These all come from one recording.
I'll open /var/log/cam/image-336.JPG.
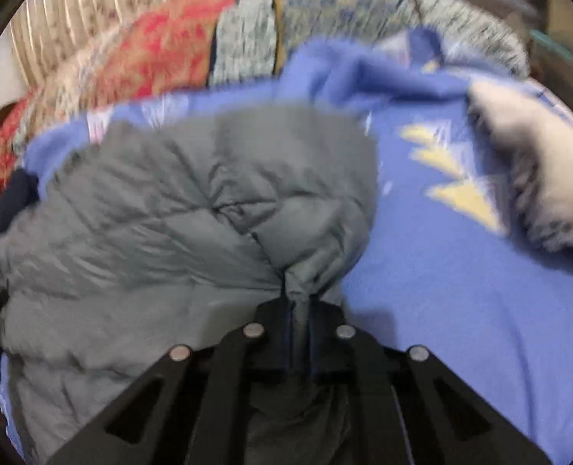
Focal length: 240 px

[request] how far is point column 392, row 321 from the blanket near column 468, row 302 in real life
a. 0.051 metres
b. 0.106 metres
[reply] a.
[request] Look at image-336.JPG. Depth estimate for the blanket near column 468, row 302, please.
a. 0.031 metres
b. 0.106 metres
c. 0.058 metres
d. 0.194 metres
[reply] b.
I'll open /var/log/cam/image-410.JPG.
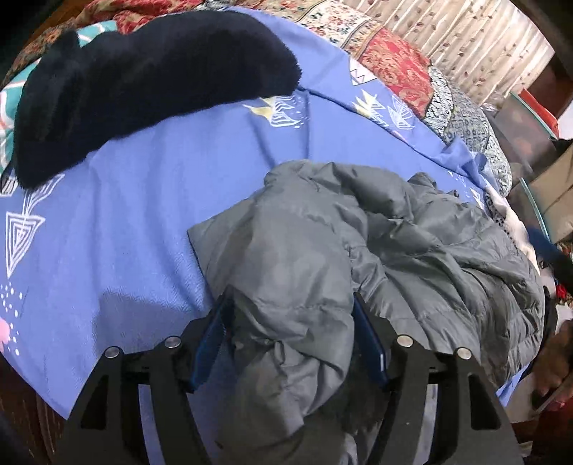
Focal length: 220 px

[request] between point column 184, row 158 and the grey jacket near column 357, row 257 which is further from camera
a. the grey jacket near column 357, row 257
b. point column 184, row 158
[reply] b.
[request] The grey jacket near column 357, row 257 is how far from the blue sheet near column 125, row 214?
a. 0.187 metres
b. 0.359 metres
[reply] a.
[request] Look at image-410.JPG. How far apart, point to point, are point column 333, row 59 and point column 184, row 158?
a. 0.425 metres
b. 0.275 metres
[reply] a.
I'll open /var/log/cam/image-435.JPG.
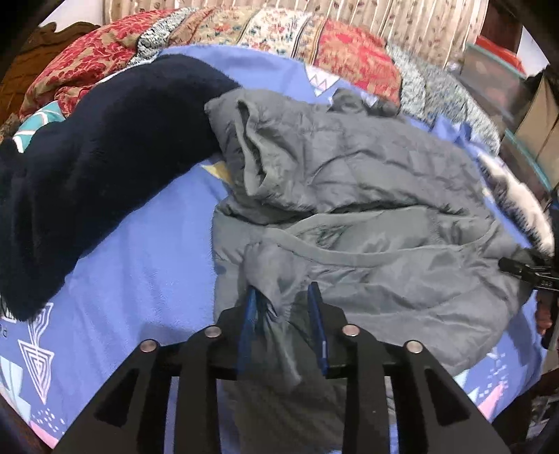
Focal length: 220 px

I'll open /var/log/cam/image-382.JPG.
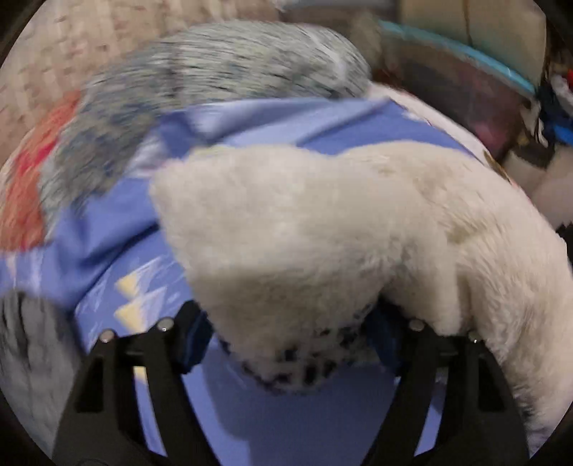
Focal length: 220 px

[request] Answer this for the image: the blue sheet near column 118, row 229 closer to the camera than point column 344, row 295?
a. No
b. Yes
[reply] a.
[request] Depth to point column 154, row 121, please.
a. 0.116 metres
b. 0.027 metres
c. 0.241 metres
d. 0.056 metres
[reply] c.
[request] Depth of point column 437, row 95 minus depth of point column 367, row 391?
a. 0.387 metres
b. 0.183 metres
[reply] b.
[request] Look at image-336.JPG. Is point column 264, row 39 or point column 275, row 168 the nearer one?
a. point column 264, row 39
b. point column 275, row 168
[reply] b.
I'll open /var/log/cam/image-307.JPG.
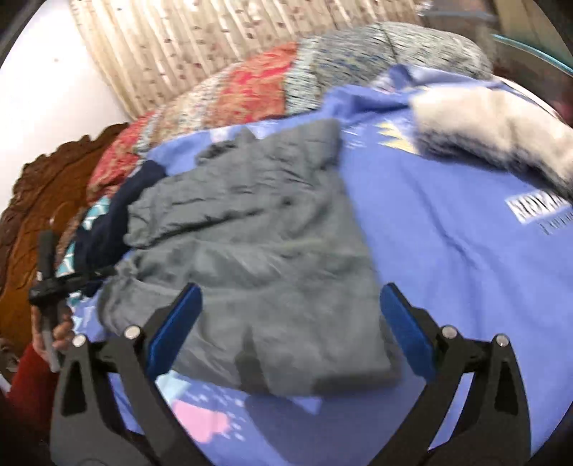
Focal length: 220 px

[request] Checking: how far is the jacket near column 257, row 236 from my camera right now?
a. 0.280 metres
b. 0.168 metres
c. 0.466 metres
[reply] a.
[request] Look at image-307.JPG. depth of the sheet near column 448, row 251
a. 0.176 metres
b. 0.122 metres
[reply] a.
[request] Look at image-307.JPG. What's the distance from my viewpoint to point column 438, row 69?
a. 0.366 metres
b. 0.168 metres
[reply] a.
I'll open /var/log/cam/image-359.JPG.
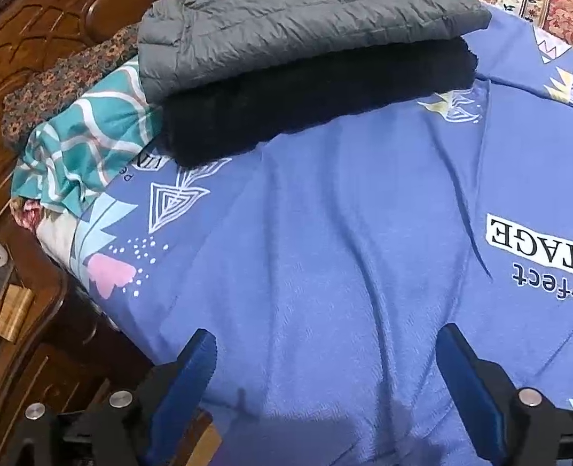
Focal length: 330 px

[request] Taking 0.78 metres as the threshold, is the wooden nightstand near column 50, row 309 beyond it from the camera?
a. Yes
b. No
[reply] b.
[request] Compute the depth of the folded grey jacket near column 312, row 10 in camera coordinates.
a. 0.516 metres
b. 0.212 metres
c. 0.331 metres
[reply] c.
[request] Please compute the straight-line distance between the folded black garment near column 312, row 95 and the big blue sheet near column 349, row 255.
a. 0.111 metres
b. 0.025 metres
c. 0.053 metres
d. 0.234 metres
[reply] d.
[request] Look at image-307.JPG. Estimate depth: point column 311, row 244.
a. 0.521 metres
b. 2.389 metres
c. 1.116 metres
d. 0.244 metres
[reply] d.
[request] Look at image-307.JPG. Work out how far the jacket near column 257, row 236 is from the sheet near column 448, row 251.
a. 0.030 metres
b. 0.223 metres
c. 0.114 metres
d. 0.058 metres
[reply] b.
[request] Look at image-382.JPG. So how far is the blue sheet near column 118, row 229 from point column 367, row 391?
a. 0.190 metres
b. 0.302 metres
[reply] b.
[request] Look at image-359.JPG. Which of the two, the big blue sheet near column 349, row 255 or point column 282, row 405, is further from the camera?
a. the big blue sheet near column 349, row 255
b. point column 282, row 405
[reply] a.
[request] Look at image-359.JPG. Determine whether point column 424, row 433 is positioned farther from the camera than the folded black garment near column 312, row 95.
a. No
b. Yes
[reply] a.
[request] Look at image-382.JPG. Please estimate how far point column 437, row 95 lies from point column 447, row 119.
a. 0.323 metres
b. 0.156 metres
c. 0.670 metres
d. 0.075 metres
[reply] d.
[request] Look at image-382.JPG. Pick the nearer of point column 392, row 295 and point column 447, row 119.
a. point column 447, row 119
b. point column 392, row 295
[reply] b.
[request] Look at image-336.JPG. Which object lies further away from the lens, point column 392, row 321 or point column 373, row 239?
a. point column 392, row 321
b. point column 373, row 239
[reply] b.
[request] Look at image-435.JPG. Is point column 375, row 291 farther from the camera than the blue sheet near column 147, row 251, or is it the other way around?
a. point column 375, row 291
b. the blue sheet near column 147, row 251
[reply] b.
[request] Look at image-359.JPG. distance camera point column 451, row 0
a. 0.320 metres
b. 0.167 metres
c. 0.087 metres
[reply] a.
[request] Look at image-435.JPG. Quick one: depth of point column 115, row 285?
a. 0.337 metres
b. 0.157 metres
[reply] b.
